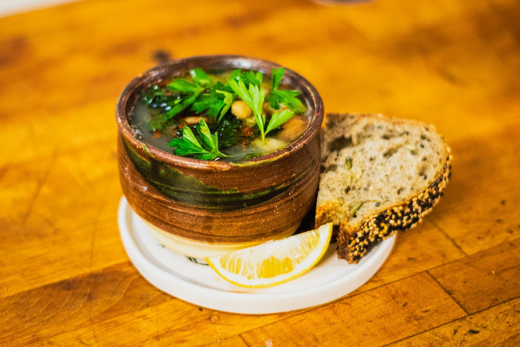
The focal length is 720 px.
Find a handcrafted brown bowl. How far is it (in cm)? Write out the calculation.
Location: (218, 183)
Opposite edges: (118, 160), (317, 183)
Size in the image = √((317 − 118)² + (183 − 160)²) = 200 px
Real size ≈ 10.7 cm
Depth = focal length × real size ÷ size in the image = 720 × 10.7 ÷ 200 = 38.5 cm
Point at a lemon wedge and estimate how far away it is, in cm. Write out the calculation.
Location: (273, 259)
Opposite edges: (219, 274), (330, 240)
Size in the image = √((330 − 219)² + (274 − 240)²) = 116 px
Real size ≈ 6.4 cm
Depth = focal length × real size ÷ size in the image = 720 × 6.4 ÷ 116 = 39.7 cm
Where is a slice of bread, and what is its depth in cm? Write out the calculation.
Location: (378, 177)
Opposite edges: (337, 254), (419, 122)
Size in the image = √((419 − 337)² + (254 − 122)²) = 155 px
Real size ≈ 9.5 cm
Depth = focal length × real size ÷ size in the image = 720 × 9.5 ÷ 155 = 44.1 cm
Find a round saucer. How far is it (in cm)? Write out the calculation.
Location: (232, 294)
Opposite edges: (130, 259), (367, 280)
Size in the image = √((367 − 130)² + (280 − 259)²) = 238 px
Real size ≈ 13.5 cm
Depth = focal length × real size ÷ size in the image = 720 × 13.5 ÷ 238 = 40.8 cm
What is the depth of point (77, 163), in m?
0.52
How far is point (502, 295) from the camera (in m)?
0.41
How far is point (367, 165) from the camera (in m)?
0.45
